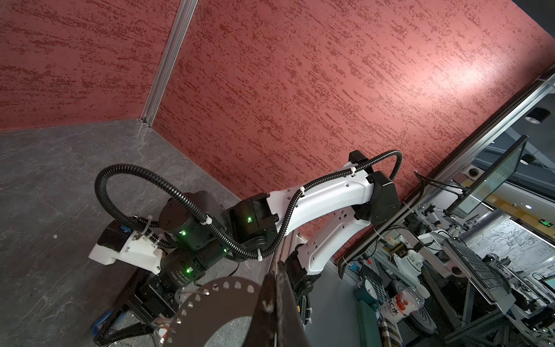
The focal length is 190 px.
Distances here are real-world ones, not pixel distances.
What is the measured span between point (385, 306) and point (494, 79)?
0.793 m

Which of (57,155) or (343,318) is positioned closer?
(57,155)

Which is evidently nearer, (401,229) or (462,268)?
(462,268)

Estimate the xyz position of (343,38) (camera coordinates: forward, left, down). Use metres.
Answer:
(0.618, -0.215, -0.395)

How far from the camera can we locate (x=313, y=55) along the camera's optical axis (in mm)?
648

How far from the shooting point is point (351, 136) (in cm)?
70.1

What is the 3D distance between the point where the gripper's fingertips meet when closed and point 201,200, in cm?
19.7

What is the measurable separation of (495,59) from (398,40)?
0.270 m

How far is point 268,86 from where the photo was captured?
0.707m

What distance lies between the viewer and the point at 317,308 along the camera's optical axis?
2.010ft

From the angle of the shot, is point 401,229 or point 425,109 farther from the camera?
point 401,229

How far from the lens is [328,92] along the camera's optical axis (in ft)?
2.207

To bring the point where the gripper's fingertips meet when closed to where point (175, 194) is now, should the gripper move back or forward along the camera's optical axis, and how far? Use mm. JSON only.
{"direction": "forward", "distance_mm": 140}

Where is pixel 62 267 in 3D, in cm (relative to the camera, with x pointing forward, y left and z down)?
(34.1, 37.2, 15.6)

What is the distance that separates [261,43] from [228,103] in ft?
0.756

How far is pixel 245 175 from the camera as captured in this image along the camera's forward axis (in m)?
0.836

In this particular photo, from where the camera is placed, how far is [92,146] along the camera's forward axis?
556mm

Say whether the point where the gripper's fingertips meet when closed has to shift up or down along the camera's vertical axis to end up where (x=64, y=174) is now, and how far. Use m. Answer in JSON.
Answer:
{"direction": "up", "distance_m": 0.046}

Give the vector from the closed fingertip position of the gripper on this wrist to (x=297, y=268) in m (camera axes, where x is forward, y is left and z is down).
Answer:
(0.388, -0.054, 0.170)

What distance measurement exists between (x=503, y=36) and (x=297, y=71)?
0.576 metres

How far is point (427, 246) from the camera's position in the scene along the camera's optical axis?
71.4 cm

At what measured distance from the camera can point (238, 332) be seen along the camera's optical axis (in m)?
0.432

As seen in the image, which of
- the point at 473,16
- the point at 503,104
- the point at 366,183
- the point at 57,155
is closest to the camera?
the point at 366,183

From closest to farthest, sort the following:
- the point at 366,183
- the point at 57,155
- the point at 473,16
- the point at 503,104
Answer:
the point at 366,183 < the point at 57,155 < the point at 473,16 < the point at 503,104

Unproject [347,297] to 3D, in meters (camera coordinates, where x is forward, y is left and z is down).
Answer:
(0.740, -0.275, 0.444)

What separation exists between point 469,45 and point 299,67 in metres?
0.490

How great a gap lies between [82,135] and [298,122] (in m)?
0.666
